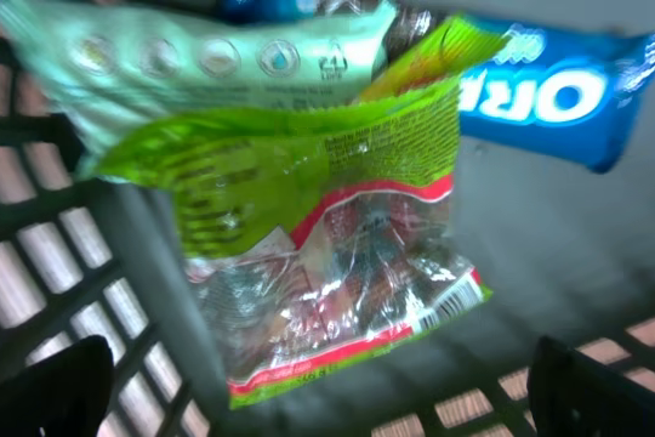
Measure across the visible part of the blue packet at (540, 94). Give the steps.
Actual size ≈ 7.9 cm
Opposite edges: (462, 88), (640, 102)
Size in pixels = √((640 − 462)² + (102 − 88)²) = 179 px
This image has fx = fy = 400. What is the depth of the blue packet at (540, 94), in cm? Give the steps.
Distance = focal length × actual size ÷ size in pixels = 400 × 7.9 ÷ 179 = 17.7 cm
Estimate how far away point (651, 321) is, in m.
0.20
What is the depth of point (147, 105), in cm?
15.0
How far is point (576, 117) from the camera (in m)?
0.17
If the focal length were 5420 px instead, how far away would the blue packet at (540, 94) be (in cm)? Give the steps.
Distance = focal length × actual size ÷ size in pixels = 5420 × 7.9 ÷ 179 = 239.2 cm
